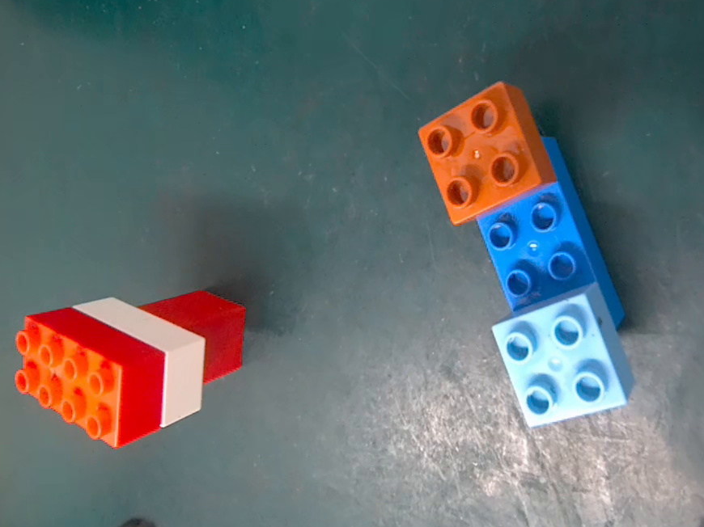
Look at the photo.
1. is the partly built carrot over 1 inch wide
Yes
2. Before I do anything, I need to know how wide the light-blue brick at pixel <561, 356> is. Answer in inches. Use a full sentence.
Width-wise, the light-blue brick at pixel <561, 356> comes in at 1.3 inches.
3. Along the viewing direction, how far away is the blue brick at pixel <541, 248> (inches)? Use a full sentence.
From the lens, the blue brick at pixel <541, 248> is about 7.2 inches away.
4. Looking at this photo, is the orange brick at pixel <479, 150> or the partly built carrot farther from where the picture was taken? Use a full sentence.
Comparing how far the orange brick at pixel <479, 150> and the partly built carrot are from the camera, the farther is the partly built carrot.
